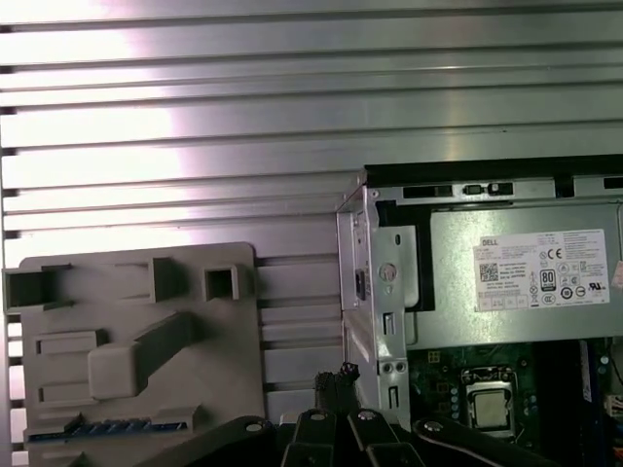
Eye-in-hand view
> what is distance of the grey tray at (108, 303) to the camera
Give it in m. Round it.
around 0.35 m
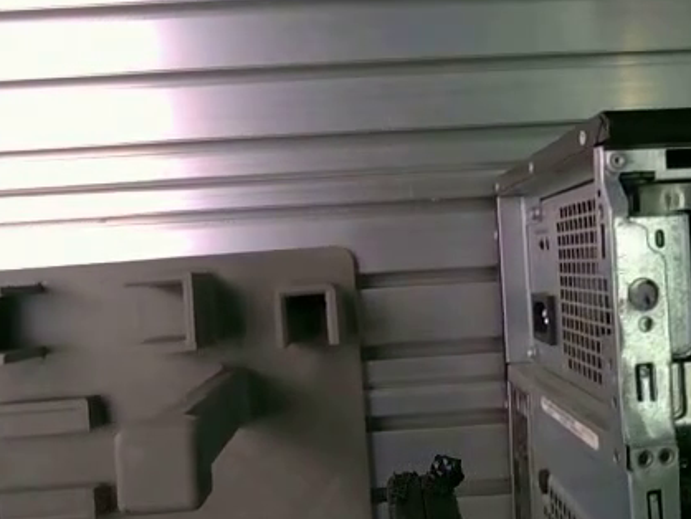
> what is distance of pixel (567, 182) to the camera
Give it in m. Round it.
around 0.27 m
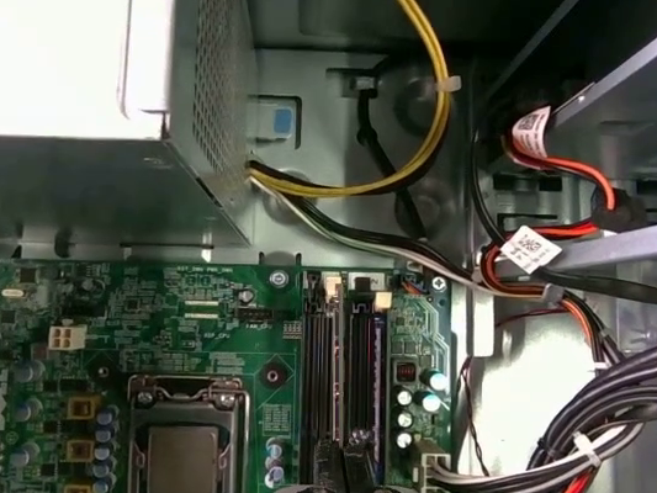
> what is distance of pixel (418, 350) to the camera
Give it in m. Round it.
around 0.22 m
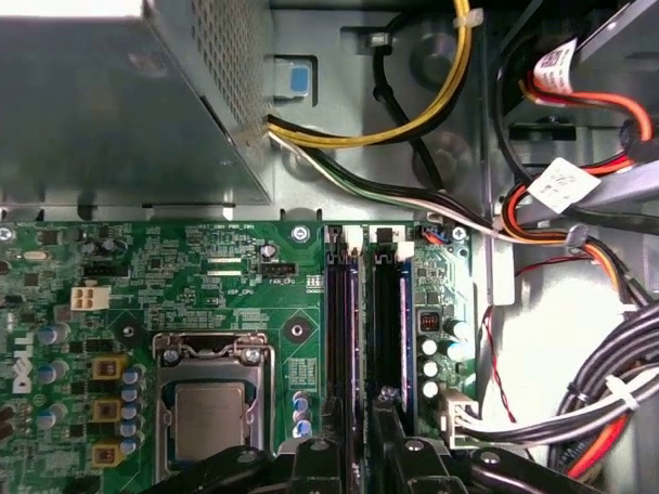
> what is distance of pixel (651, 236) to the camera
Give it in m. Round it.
around 0.16 m
